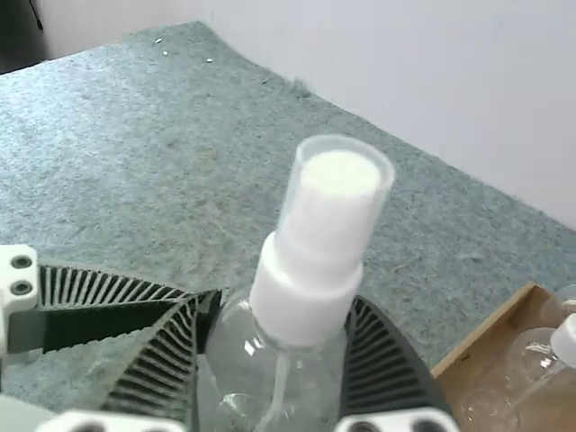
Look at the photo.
So how far away from us is the point at (224, 67) in this picture?

about 60.5 cm

Distance of the point at (492, 192) from the lens?

about 51.6 cm

Need the farther of the point at (453, 105) and the point at (175, 373) from the camera.

the point at (453, 105)

What is the distance between the camera and the point at (344, 191)?

about 8.0 cm

Give me the range from the camera to the point at (548, 156).

about 47.0 cm

Between the point at (344, 191) and the point at (492, 192), how far is it?

about 49.8 cm

From the point at (453, 105), how far is the point at (224, 67)?

about 32.8 cm

